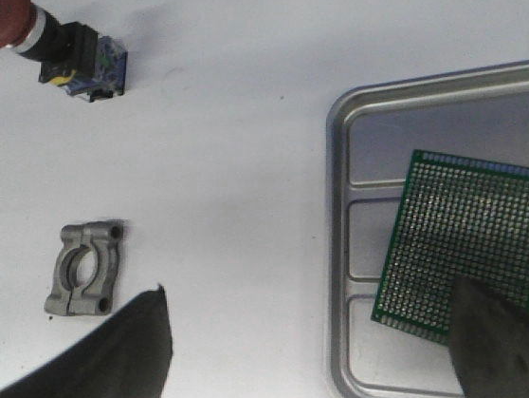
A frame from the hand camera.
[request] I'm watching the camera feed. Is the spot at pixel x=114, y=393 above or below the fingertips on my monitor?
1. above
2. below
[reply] 2. below
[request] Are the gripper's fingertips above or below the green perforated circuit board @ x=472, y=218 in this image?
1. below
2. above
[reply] 1. below
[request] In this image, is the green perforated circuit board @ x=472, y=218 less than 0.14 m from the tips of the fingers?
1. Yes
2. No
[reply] 1. Yes
